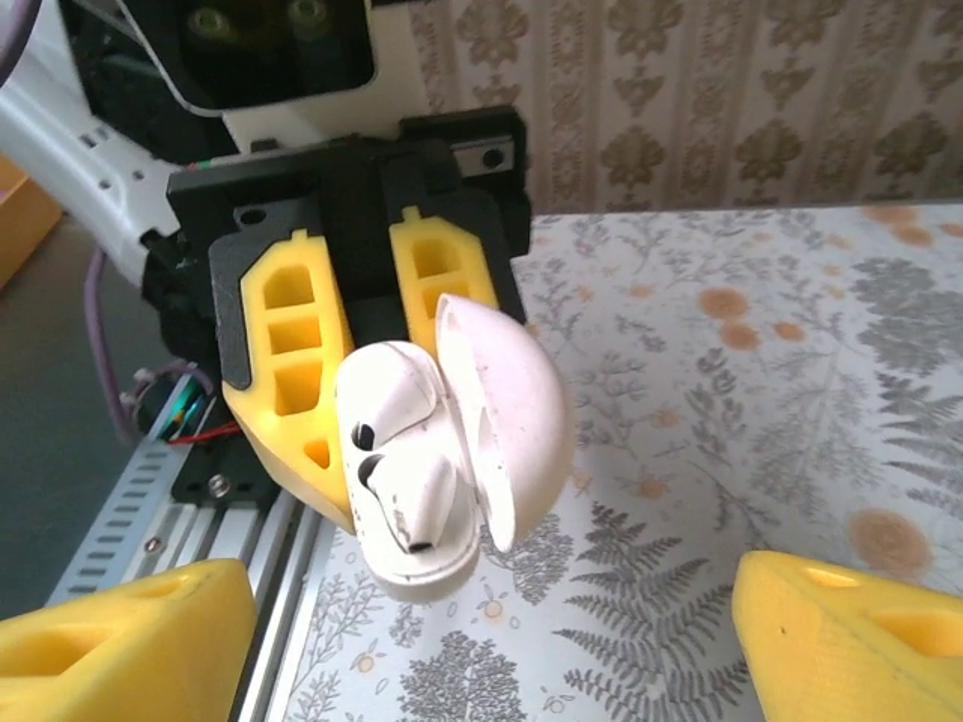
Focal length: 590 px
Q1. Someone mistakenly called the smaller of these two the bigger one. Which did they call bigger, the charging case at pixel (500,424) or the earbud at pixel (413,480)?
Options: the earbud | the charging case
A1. the earbud

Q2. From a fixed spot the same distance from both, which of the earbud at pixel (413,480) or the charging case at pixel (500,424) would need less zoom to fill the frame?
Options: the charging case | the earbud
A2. the charging case

